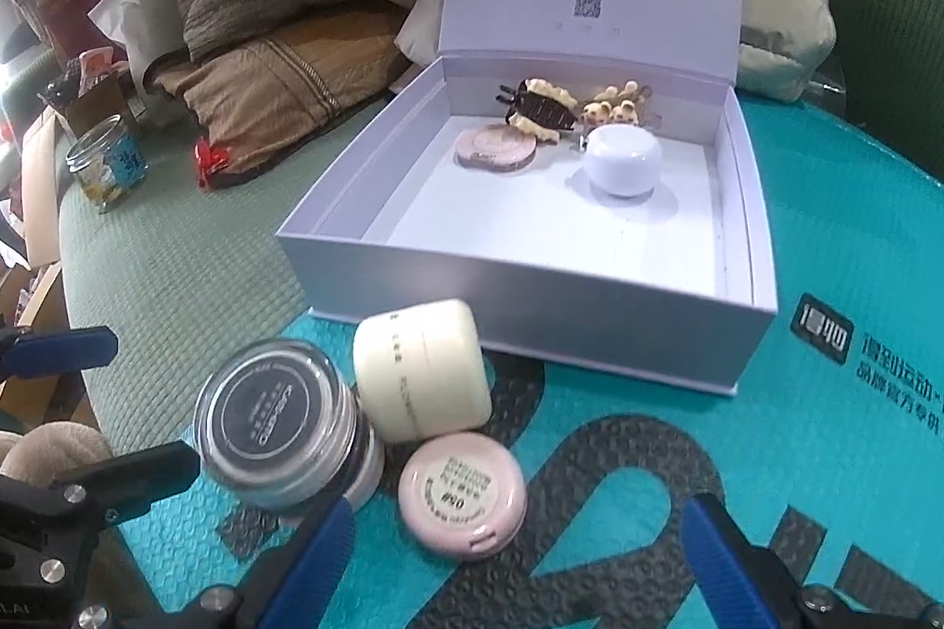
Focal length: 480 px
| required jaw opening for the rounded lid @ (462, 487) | 4.7 cm |
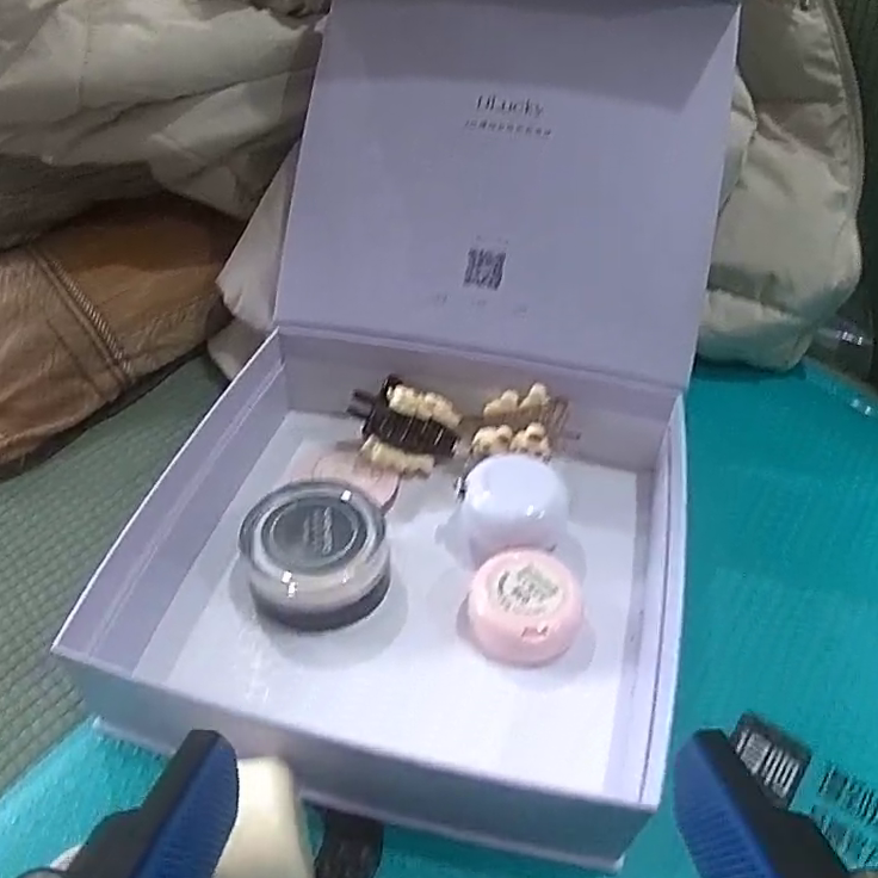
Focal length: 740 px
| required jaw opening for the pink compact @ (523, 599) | 4.7 cm |
